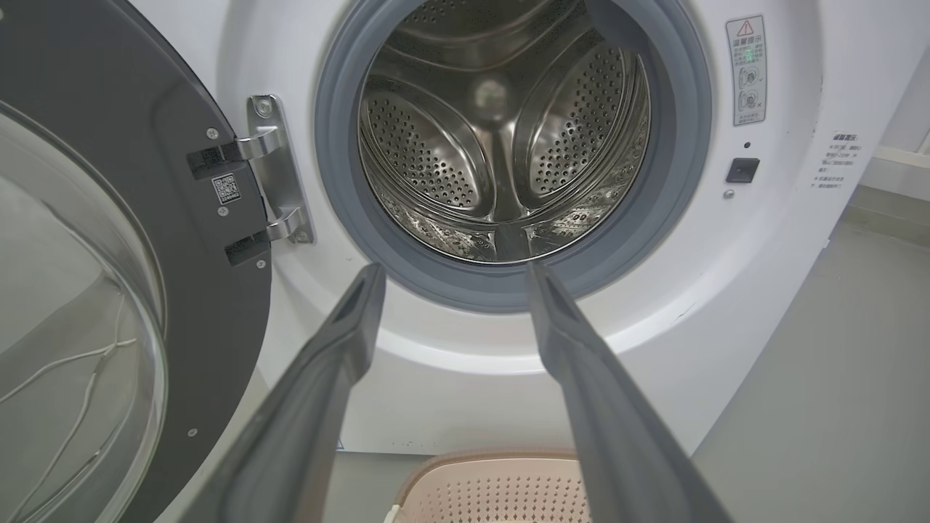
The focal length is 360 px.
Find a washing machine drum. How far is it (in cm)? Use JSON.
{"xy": [514, 155], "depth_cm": 71.1}
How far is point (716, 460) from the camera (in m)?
0.562
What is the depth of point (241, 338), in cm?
31.9
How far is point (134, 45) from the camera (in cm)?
20.7
